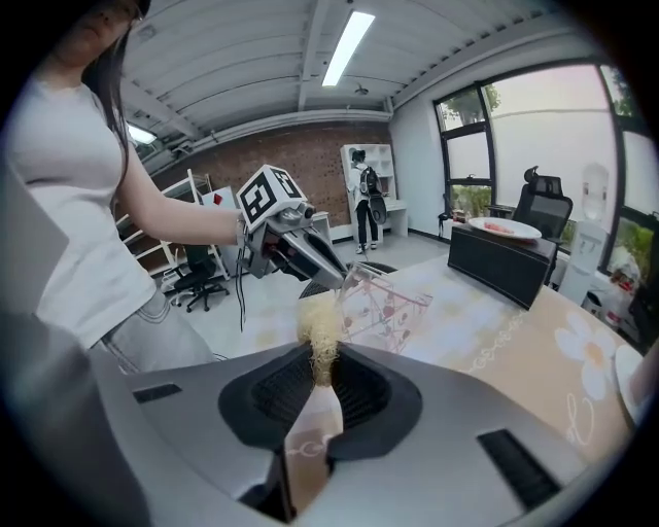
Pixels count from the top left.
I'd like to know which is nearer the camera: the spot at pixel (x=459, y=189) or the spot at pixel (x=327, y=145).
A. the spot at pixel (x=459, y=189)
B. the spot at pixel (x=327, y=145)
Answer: A. the spot at pixel (x=459, y=189)
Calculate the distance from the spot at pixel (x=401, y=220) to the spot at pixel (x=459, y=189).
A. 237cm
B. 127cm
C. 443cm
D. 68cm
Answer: B. 127cm
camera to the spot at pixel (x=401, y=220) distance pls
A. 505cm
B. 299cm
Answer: B. 299cm
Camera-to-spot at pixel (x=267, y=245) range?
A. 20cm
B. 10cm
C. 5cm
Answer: A. 20cm
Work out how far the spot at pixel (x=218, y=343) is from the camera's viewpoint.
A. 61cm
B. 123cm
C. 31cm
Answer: B. 123cm
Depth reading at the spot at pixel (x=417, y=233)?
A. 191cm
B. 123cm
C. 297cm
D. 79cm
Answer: C. 297cm
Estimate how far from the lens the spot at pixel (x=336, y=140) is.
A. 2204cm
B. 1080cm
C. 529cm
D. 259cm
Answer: D. 259cm
